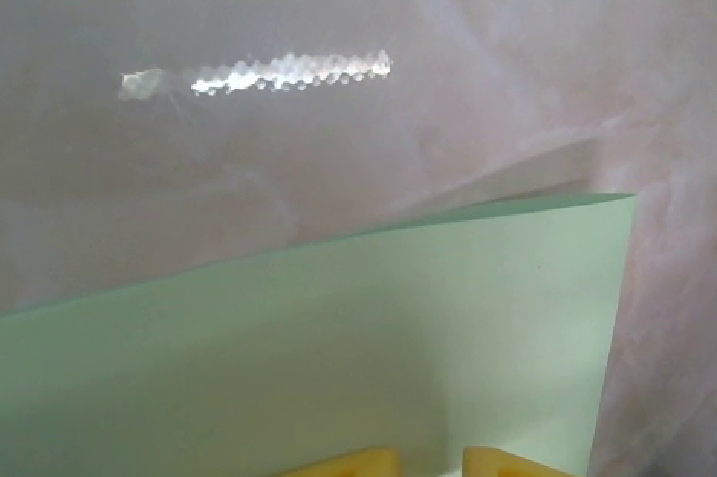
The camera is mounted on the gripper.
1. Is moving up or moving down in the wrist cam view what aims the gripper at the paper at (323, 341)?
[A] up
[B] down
[A] up
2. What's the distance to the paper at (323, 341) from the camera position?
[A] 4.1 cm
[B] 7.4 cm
[B] 7.4 cm
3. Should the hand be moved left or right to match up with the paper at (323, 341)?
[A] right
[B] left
[B] left
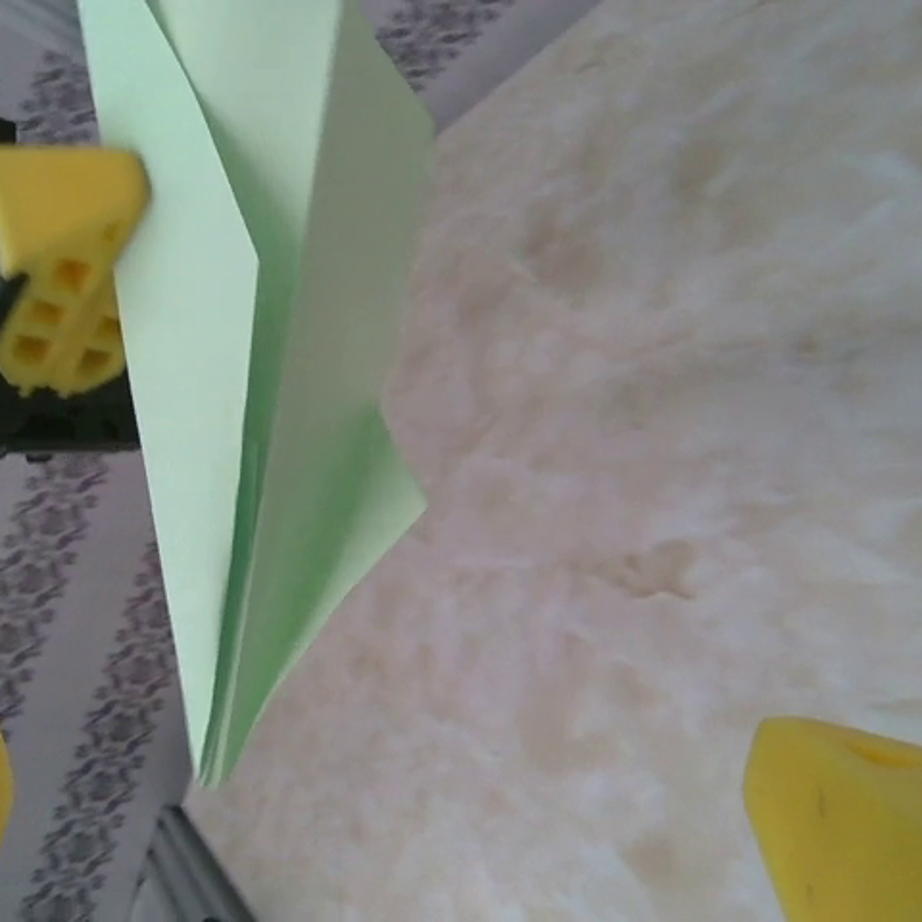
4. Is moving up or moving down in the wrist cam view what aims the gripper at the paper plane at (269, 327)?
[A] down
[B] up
[B] up
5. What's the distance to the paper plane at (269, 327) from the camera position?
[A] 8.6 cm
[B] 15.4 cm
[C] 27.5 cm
[B] 15.4 cm
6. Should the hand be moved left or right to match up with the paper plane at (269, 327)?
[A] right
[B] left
[B] left
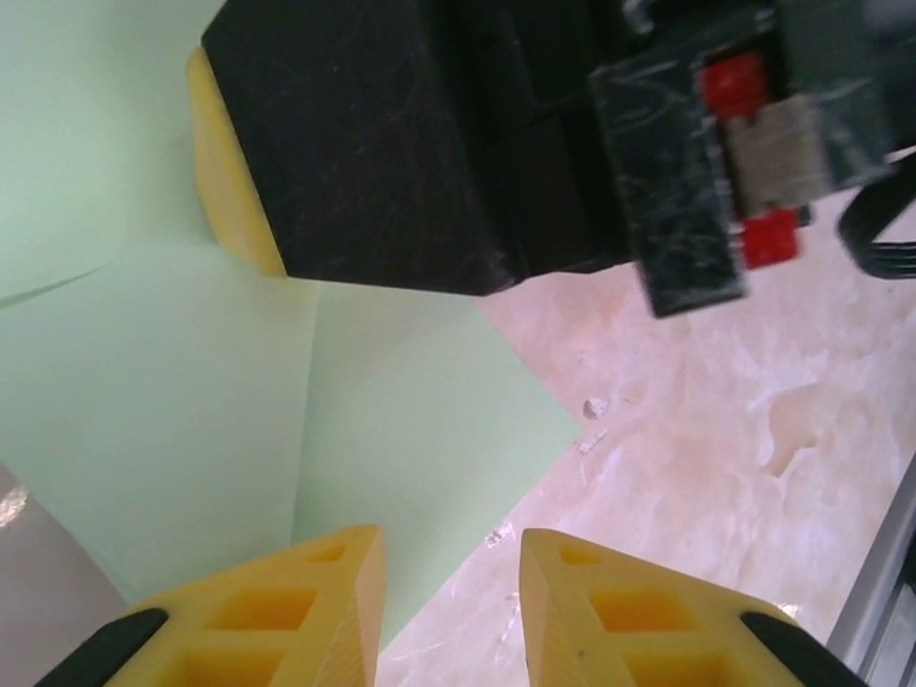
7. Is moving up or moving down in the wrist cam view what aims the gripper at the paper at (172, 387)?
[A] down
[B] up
[B] up
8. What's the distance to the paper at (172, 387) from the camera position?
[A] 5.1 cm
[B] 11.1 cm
[B] 11.1 cm
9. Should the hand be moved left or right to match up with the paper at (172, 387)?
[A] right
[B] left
[B] left
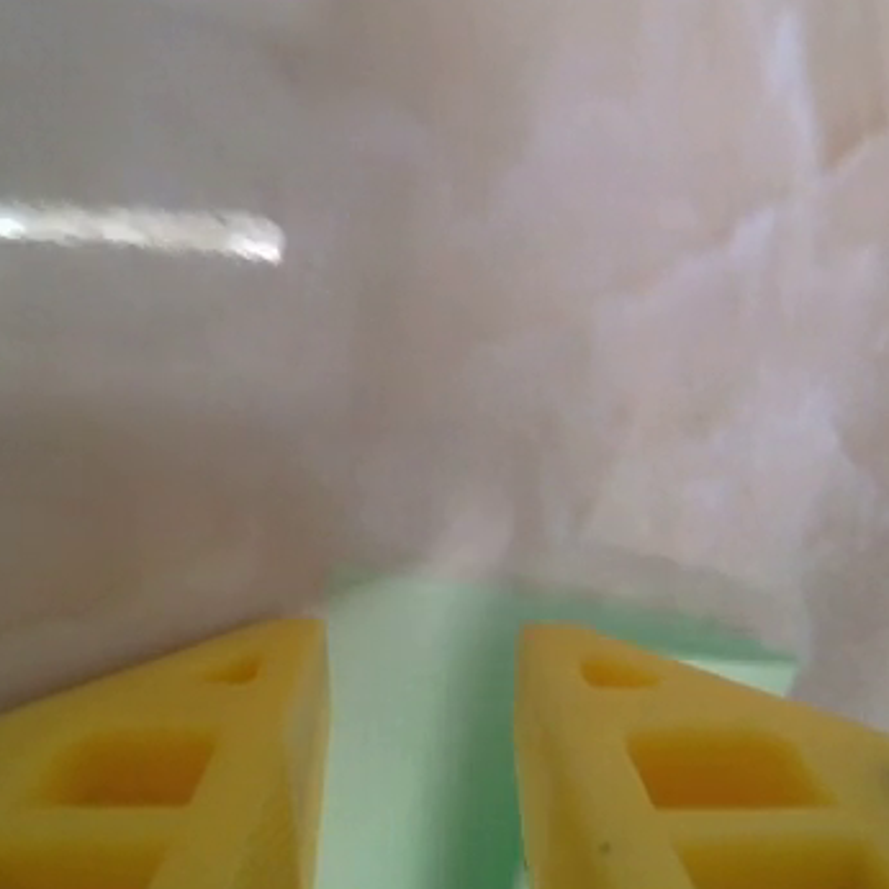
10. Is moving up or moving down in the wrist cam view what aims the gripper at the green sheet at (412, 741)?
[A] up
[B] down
[B] down
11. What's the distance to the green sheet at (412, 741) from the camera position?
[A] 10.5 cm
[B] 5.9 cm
[A] 10.5 cm
